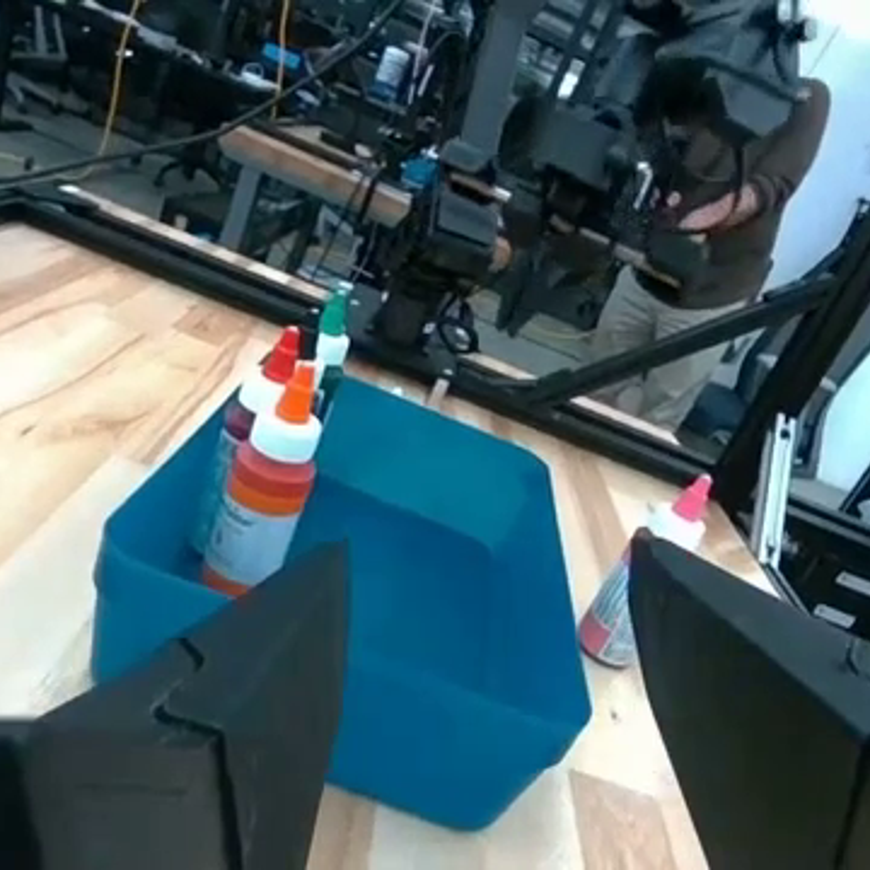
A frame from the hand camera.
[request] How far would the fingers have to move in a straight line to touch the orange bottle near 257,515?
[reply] 235 mm from the fingertips.
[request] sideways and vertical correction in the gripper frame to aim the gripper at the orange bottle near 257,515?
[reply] The gripper should go 82 mm to the left and 87 mm down.
